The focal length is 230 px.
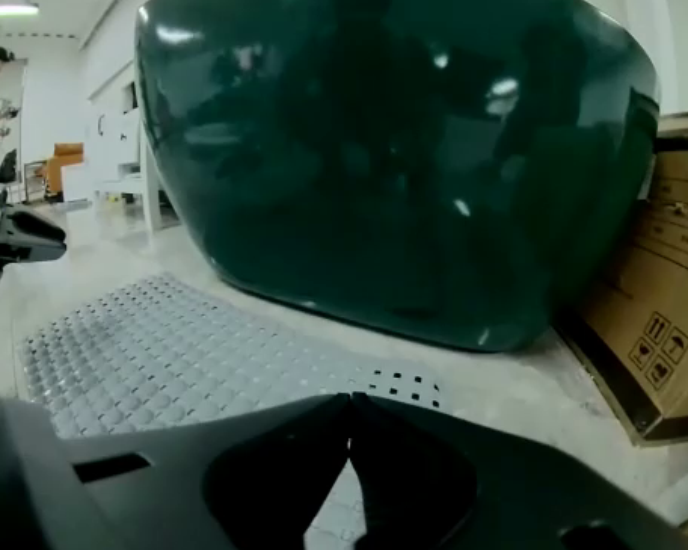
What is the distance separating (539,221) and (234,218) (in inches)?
17.91

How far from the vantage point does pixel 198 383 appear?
0.24m

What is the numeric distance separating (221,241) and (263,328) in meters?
0.19

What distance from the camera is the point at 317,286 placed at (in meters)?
0.38

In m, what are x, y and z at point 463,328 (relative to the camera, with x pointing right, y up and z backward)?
(0.197, -0.088, -0.339)

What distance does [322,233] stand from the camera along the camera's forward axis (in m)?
0.33

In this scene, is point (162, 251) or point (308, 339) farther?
point (162, 251)

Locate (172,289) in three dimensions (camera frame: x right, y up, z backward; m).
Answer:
(-0.362, -0.027, -0.420)

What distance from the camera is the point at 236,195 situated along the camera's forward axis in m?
0.34

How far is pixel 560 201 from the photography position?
0.21m

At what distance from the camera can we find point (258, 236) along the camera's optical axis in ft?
1.20

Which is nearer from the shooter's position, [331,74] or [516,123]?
[516,123]

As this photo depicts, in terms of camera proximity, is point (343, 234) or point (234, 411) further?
point (343, 234)

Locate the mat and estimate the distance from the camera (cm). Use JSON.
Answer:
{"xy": [159, 339], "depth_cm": 29.2}

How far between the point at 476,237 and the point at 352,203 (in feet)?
0.55

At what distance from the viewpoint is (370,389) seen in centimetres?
27.7

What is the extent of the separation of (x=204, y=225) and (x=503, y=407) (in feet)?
1.95

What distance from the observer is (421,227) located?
27.8 cm
